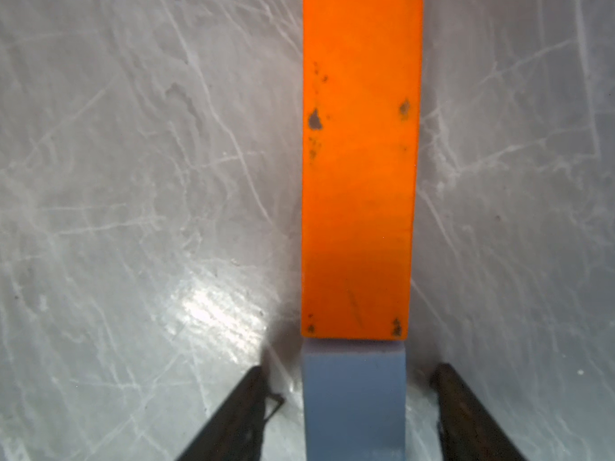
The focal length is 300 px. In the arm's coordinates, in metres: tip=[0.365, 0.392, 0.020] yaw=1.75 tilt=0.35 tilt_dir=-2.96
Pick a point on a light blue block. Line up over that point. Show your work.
Light blue block: at (353, 373)
Where the gripper would land: (354, 383)
Error right in the picture ≈ 0.000 m
Error up in the picture ≈ 0.010 m
Picture right, in the arm's axes = (cos(yaw), sin(yaw)) = (cos(1.75), sin(1.75)) = (-0.178, 0.984)
Picture up, in the arm's axes = (-sin(yaw), cos(yaw)) = (-0.984, -0.178)
Move = error right × picture right + error up × picture up = 0.000 × (-0.178, 0.984) + 0.010 × (-0.984, -0.178) = (-0.010, -0.002) m
Goal = tip + move = (0.365, 0.392) + (-0.010, -0.002) = (0.355, 0.390) m
Length of the move = √((-0.010)² + (-0.002)²) = 0.010 m
Lined up to begin with (within 0.02 m)? 0.010 < 0.02, so yes
